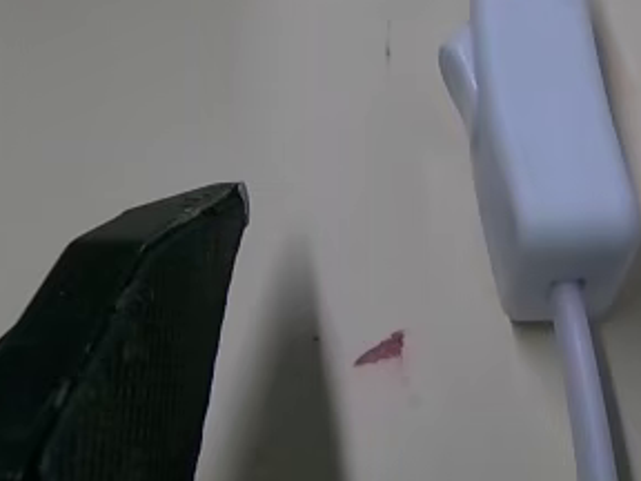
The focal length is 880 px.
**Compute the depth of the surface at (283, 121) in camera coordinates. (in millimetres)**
137 millimetres

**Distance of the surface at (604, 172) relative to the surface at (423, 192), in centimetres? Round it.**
4 centimetres

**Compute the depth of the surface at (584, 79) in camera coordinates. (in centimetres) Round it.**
10 centimetres

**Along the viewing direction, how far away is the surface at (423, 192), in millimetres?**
128 millimetres

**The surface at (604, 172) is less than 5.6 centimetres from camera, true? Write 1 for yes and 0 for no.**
0

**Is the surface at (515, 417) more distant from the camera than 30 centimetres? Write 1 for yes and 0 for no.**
0

